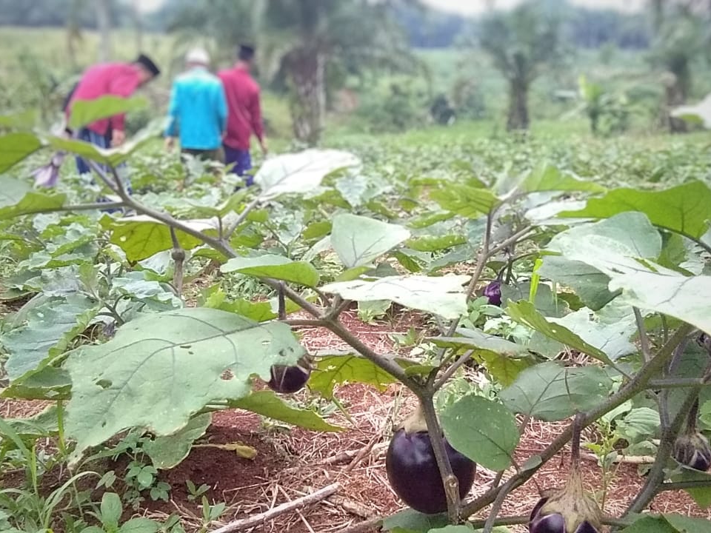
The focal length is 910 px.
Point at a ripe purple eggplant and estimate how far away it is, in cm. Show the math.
Location: (568, 501)
Endpoints: (560, 532), (582, 415)
Apparent size = √((582 − 560)² + (532 − 415)²) = 119 px
Actual size ≈ 12.5 cm
Depth = focal length × actual size ÷ apparent size = 910 × 12.5 ÷ 119 = 95.6 cm
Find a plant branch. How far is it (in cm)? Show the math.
Location: (592, 415)
Endpoints: (464, 514), (694, 328)
Apparent size = √((694 − 464)² + (514 − 328)²) = 296 px
Actual size ≈ 31.0 cm
Depth = focal length × actual size ÷ apparent size = 910 × 31.0 ÷ 296 = 95.3 cm
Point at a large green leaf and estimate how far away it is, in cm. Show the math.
Location: (169, 371)
Endpoints: (70, 405), (290, 331)
Apparent size = √((290 − 70)² + (405 − 331)²) = 232 px
Actual size ≈ 23.0 cm
Depth = focal length × actual size ÷ apparent size = 910 × 23.0 ÷ 232 = 90.2 cm
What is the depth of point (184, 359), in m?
0.91
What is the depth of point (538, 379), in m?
1.08
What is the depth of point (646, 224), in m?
1.02
